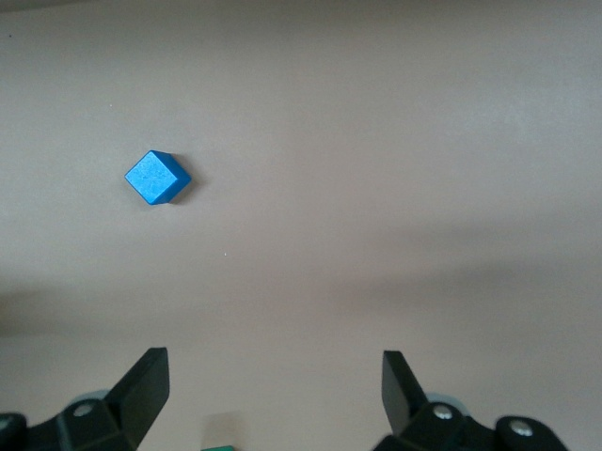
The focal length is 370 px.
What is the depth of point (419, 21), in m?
0.455
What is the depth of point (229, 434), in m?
0.533
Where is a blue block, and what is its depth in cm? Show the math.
Location: (157, 177)
Opposite edges: (139, 195), (176, 160)
Apparent span = sqrt((176 - 139)**2 + (195 - 160)**2) = 51 px
Real span ~ 6.6 cm
Distance = focal length * real span / apparent span = 370 * 6.6 / 51 = 47.9 cm
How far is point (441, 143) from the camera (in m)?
0.472
